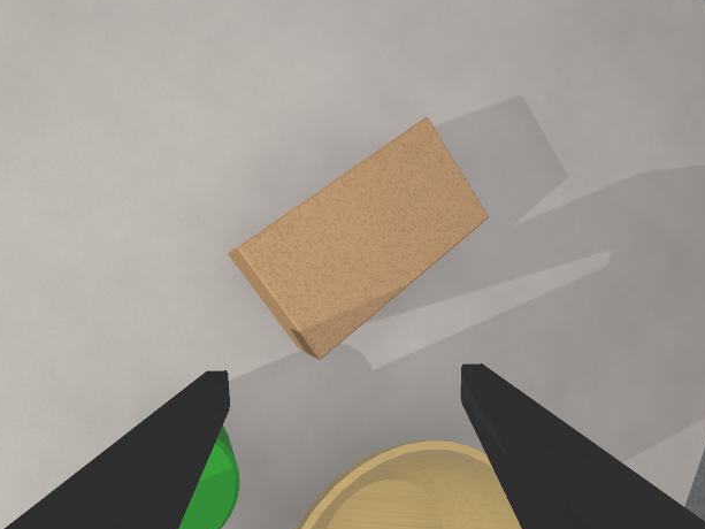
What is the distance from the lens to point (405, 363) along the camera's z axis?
0.648 ft

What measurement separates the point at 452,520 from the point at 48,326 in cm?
17.7

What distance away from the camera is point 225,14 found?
176 mm

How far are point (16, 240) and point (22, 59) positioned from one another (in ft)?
0.204

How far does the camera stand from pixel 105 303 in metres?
0.157

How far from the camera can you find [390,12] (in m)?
0.203

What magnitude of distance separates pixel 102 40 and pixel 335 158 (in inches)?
3.73

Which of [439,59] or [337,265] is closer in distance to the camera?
[337,265]

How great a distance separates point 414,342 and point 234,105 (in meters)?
0.125

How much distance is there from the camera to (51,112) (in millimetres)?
154

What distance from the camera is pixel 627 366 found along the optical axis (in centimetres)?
24.5

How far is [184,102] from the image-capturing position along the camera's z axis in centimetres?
16.9

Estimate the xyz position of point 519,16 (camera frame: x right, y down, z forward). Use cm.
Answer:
(8.6, -12.8, 22.9)

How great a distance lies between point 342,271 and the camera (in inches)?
6.06

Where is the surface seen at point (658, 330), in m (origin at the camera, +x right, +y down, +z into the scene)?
(0.174, 0.038, 0.255)

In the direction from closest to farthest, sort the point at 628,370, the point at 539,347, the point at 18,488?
the point at 18,488 → the point at 539,347 → the point at 628,370
